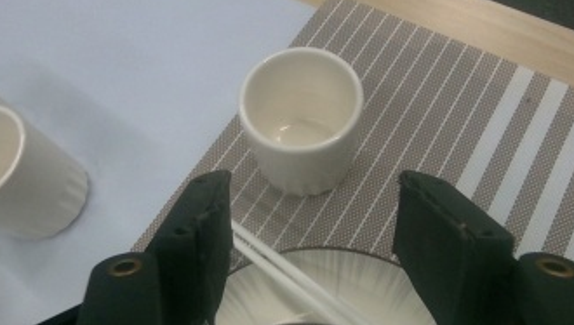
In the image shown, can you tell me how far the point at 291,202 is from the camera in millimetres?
241

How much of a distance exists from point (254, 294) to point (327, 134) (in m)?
0.115

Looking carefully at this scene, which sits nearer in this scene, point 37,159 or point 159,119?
point 37,159

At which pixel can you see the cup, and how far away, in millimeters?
(303, 129), 261 millimeters

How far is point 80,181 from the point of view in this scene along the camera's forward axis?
24.4 cm

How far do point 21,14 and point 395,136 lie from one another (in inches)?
13.32

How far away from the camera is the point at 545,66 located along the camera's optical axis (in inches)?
11.21

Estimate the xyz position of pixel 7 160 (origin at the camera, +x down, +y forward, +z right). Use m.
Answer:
(-0.001, 0.226, -0.170)

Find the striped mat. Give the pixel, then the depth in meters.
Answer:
(470, 129), 0.252 meters

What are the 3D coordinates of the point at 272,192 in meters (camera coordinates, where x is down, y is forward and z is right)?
(0.019, 0.245, -0.010)

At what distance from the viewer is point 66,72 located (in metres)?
0.301

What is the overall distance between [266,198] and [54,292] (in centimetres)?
14.4

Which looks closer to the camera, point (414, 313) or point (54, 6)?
point (414, 313)

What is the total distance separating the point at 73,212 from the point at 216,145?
0.333ft

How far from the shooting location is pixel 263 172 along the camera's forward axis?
0.238 m

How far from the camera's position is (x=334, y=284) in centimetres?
20.3

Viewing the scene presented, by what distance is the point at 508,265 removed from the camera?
7.2 cm

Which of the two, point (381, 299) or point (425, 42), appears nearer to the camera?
point (381, 299)

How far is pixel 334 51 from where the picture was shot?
287mm
